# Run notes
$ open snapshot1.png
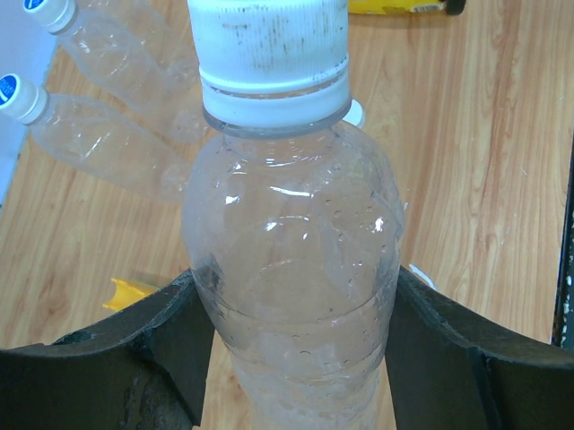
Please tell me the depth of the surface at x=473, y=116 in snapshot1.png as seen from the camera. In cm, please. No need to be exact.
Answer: 37 cm
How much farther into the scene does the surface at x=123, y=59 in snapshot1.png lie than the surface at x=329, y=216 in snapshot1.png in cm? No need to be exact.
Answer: 27 cm
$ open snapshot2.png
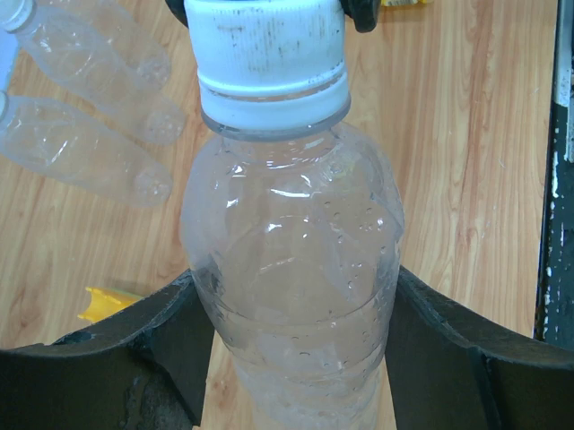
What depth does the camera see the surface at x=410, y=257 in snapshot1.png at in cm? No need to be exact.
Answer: 37 cm
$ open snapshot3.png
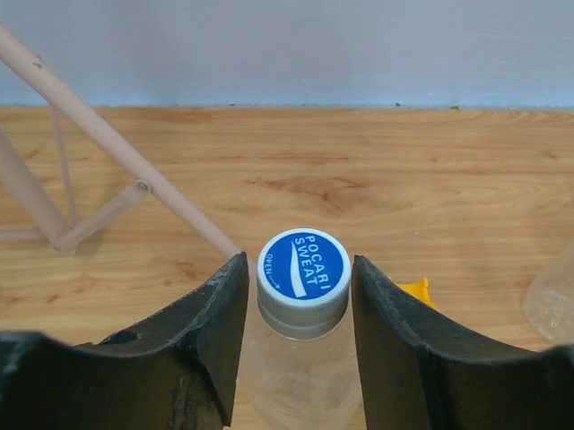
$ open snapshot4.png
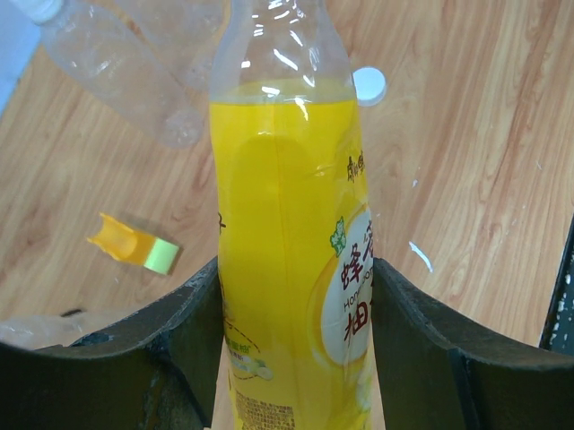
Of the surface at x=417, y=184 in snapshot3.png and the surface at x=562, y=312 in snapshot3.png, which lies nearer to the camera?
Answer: The surface at x=562, y=312 in snapshot3.png
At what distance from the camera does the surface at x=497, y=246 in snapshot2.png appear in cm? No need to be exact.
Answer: 34 cm
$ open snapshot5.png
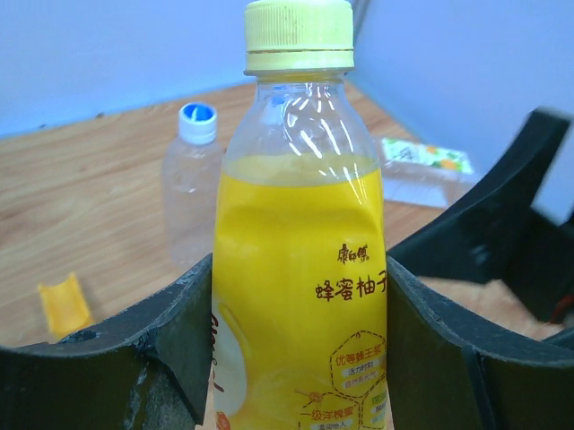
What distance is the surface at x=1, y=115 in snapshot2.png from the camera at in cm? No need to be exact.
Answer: 28 cm
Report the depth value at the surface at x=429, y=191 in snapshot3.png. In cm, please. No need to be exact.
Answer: 42 cm
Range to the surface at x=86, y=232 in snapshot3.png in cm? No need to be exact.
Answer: 29 cm
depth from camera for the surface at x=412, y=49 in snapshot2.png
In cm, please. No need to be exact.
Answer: 40 cm
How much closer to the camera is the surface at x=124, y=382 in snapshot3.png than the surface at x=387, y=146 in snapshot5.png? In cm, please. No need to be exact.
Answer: 52 cm
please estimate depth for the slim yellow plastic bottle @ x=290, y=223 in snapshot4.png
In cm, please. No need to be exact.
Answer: 10 cm
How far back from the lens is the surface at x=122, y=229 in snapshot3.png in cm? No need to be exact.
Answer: 38 cm
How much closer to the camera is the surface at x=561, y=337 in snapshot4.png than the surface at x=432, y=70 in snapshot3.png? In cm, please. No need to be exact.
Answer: 19 cm
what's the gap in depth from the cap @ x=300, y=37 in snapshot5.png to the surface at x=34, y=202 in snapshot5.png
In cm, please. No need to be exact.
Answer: 40 cm
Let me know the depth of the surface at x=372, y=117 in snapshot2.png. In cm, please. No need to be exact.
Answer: 40 cm
